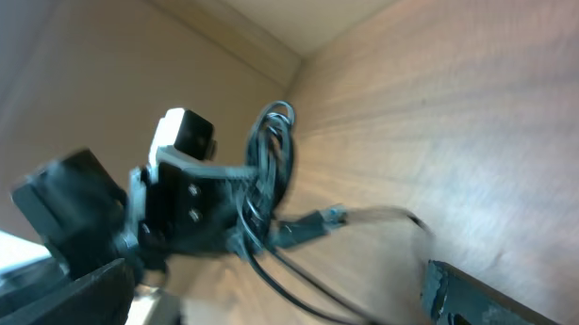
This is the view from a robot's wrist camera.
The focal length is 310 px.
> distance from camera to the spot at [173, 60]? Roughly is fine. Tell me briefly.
80 cm, roughly.
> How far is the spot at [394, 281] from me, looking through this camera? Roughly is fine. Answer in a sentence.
The depth is 29 cm.
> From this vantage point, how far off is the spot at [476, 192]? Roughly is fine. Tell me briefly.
Approximately 26 cm.
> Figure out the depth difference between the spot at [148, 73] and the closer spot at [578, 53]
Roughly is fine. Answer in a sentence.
I'd say 54 cm.
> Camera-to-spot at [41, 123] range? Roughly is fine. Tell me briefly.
Around 72 cm.
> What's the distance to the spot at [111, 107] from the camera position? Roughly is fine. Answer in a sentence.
I'd estimate 76 cm.
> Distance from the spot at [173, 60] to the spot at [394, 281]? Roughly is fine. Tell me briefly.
About 76 cm apart.
